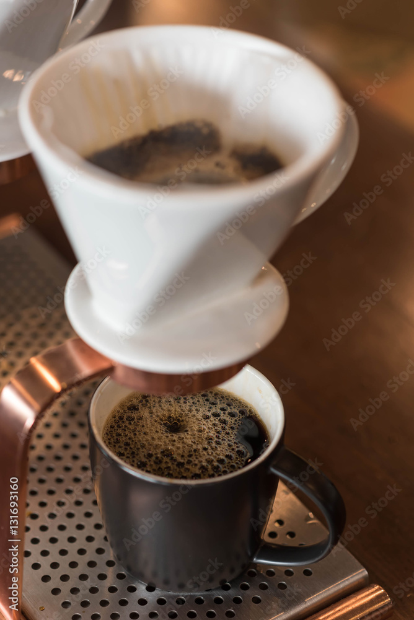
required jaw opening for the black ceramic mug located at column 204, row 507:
10.6 cm
